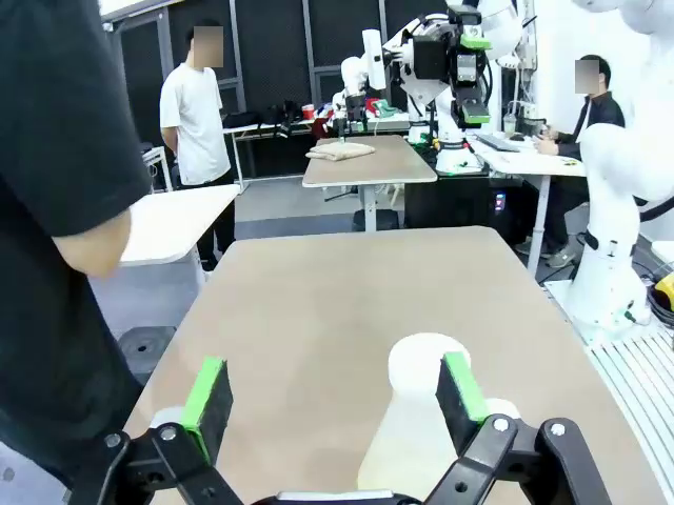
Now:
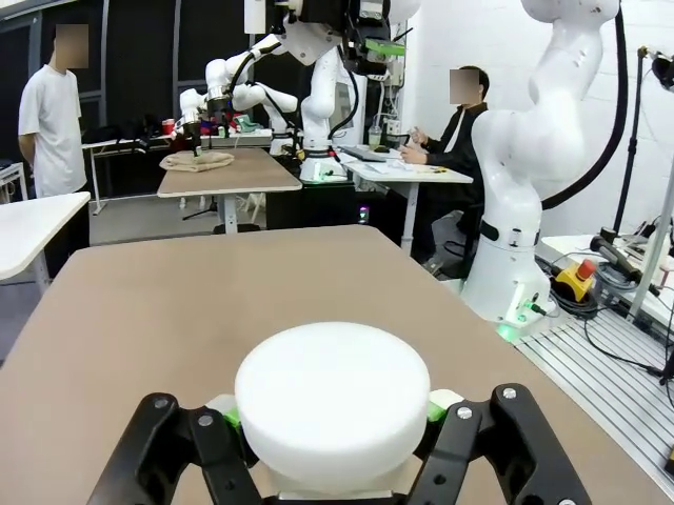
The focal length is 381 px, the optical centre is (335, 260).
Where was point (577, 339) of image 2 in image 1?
[664, 348]
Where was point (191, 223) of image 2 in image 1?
[333, 204]
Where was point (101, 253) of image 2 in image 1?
[252, 248]
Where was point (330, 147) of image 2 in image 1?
[464, 139]
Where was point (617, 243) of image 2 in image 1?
out of view
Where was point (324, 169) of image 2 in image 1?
[459, 161]
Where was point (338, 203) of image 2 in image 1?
[472, 193]
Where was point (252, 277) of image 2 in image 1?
[381, 273]
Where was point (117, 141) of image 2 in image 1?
[258, 126]
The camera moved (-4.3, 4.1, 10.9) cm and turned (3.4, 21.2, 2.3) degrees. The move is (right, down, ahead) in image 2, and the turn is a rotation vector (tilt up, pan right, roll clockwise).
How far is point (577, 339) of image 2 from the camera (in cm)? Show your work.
Same point in image 1: (664, 348)
Lens distortion: too large to triangulate
Estimated depth ≈ 64.5 cm
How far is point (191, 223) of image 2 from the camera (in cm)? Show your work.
Same point in image 1: (333, 204)
Lens distortion: too large to triangulate
Estimated depth ≈ 331.4 cm
